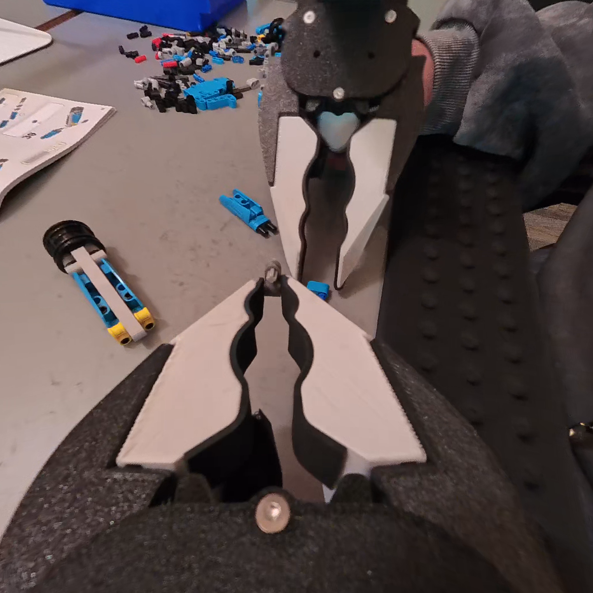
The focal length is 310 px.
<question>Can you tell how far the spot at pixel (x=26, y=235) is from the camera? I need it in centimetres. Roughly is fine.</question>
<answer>22cm.</answer>
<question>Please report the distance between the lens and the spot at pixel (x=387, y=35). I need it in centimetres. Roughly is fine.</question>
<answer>I'd say 18cm.</answer>
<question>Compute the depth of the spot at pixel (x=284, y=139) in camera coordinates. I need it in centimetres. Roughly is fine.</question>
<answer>Close to 20cm.</answer>
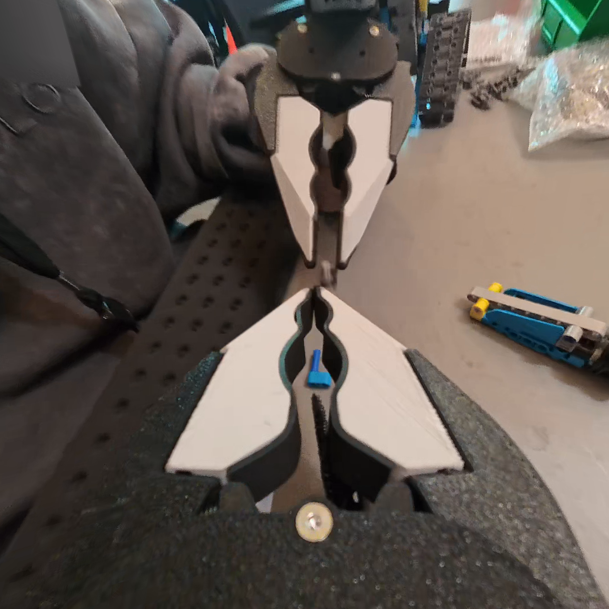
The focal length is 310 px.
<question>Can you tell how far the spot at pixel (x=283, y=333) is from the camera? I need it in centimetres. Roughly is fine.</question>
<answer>10cm.</answer>
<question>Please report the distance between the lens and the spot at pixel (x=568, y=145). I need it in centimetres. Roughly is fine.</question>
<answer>I'd say 29cm.</answer>
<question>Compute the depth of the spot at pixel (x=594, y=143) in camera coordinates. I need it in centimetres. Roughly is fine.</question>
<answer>Close to 29cm.</answer>
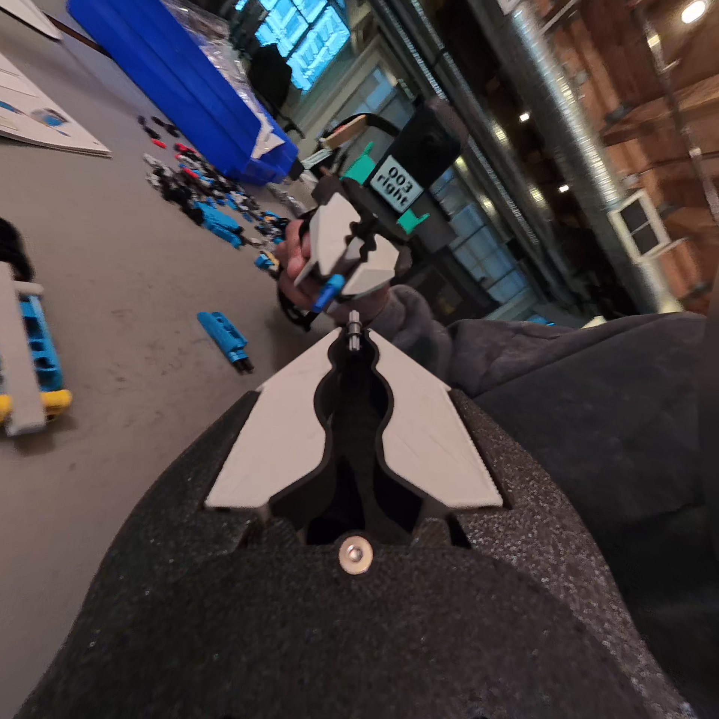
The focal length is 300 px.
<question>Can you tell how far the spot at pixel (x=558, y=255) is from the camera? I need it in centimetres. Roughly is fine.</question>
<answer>486cm.</answer>
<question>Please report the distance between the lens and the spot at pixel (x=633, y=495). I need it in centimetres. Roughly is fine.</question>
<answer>I'd say 23cm.</answer>
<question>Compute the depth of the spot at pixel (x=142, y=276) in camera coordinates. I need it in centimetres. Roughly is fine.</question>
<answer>Close to 21cm.</answer>
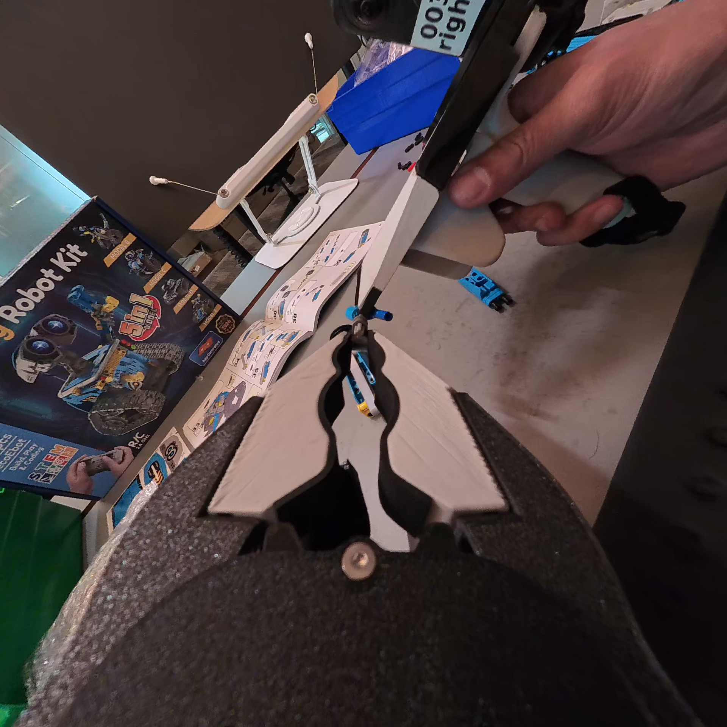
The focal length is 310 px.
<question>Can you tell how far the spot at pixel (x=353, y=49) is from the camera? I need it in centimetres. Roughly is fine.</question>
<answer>46cm.</answer>
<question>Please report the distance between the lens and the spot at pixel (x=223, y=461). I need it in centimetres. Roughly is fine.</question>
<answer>I'd say 7cm.</answer>
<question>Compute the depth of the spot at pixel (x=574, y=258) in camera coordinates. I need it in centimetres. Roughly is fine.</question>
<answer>Close to 22cm.</answer>
